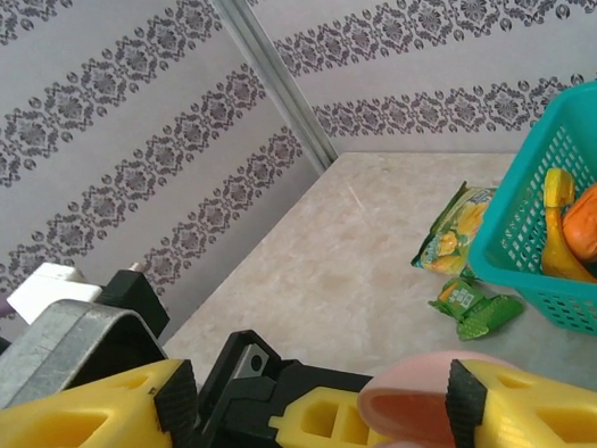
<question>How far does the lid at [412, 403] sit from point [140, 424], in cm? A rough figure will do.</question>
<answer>6 centimeters.</answer>
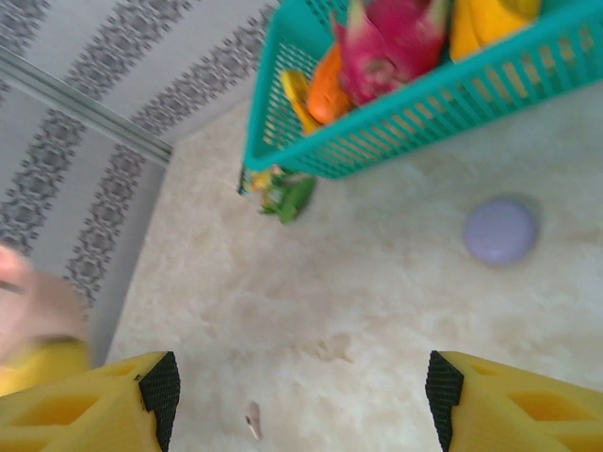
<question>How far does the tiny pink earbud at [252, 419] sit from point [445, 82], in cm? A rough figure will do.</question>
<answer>35 centimeters.</answer>
